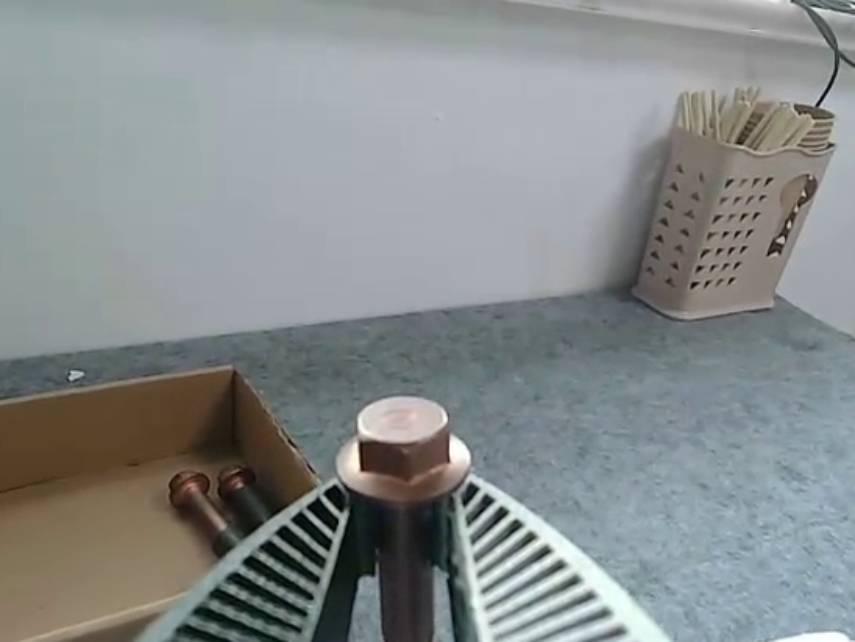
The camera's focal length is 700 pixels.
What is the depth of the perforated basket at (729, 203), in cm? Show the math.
Actual span ≈ 15.3 cm
Opposite edges: (709, 316), (751, 150)
Span in pixels = sqrt((751 - 709)^2 + (316 - 150)^2) = 171 px
Distance from the camera = focal length * actual span / span in pixels = 700 * 15.3 / 171 = 62.6 cm
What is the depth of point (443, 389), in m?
0.482
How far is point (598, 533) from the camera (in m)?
0.382
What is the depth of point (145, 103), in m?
0.411
